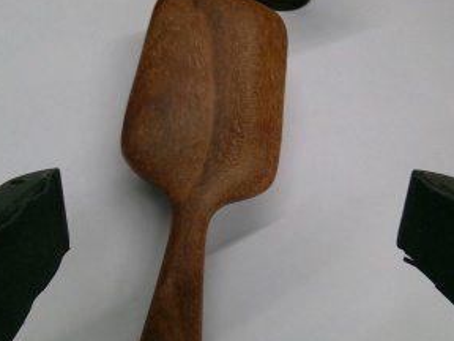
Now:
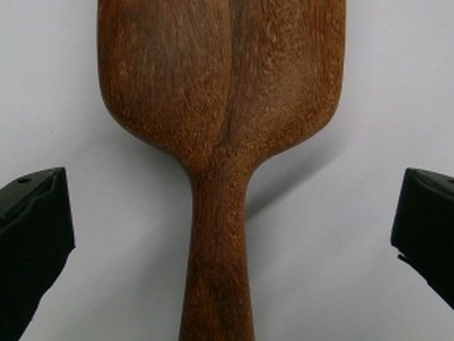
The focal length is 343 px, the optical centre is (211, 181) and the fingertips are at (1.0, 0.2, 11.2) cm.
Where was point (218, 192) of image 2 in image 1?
[190, 217]
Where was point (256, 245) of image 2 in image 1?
[210, 277]
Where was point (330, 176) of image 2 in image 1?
[268, 234]
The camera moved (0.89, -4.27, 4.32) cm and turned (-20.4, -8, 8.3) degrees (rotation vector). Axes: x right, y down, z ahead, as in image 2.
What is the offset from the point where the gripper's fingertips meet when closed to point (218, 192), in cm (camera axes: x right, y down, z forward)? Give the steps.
Same point in image 1: (190, 217)
Lens distortion: small
Without the rotation = (190, 217) rotated by (20.4, 8, -8.3) degrees = (235, 92)
Disparity in y = 92 − 192 = -100 px
Pixels from centre = 92 − 181 = -89 px
Depth = (focal length × move down − pixels from centre × move ahead) / disparity = (343 × (-4.27) − (-89) × 4.32) / (-100) = (-1464.61 − (-384.48)) / (-100) = -1080.13 / (-100) = 10.8 cm
Right of the camera = (x − centre x) × depth / focal length = (218 − 211) × 10.8 / 343 = 0.2 cm
Down from the camera = (y − centre y) × depth / focal length = (192 − 181) × 10.8 / 343 = 0.3 cm
Offset = (right, down, depth) − fingertips = (0.2, 0.3, 10.8) − (1.0, 0.2, 11.2) = (-0.8, 0.1, -0.4) cm
Is that point where the fingertips would close? yes
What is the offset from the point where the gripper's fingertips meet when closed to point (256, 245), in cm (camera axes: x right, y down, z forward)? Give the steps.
Same point in image 1: (210, 277)
Lens distortion: small
Without the rotation = (210, 277) rotated by (20.4, 8, -8.3) degrees = (263, 149)
Disparity in y = 149 − 245 = -96 px
Pixels from centre = 149 − 181 = -32 px
Depth = (focal length × move down − pixels from centre × move ahead) / disparity = (343 × (-4.27) − (-32) × 4.32) / (-96) = (-1464.61 − (-138.24)) / (-96) = -1326.37 / (-96) = 13.8 cm
Right of the camera = (x − centre x) × depth / focal length = (256 − 211) × 13.8 / 343 = 1.8 cm
Down from the camera = (y − centre y) × depth / focal length = (245 − 181) × 13.8 / 343 = 2.6 cm
Offset = (right, down, depth) − fingertips = (1.8, 2.6, 13.8) − (1.0, 0.2, 11.2) = (0.8, 2.4, 2.6) cm
Is that point where the fingertips would close? no
